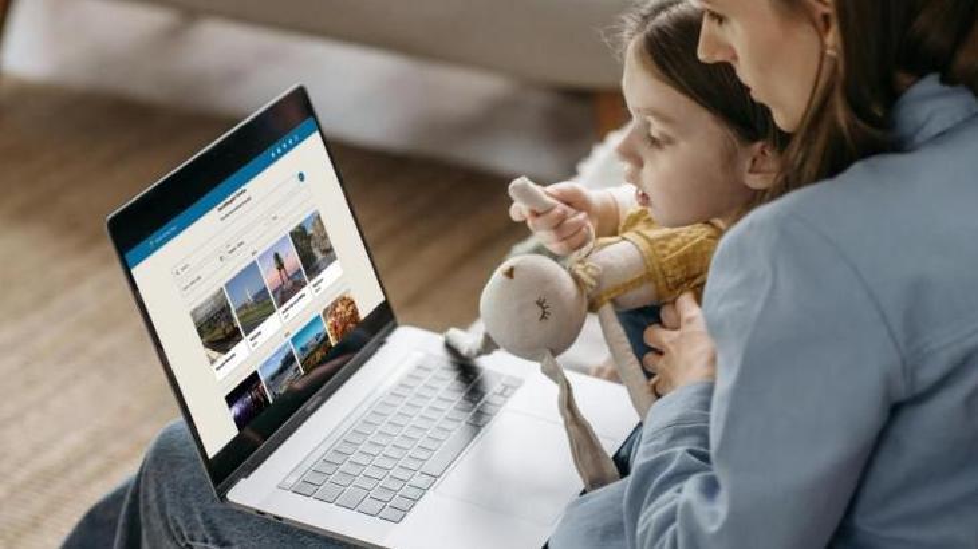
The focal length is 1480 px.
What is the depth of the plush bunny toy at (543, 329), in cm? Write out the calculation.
Edge pixels: (517, 178), (600, 488)
Actual size ≈ 27.1 cm
Size in pixels = sqrt((600 - 517)^2 + (488 - 178)^2) = 321 px
Depth = focal length * actual size / size in pixels = 1480 * 27.1 / 321 = 124.9 cm
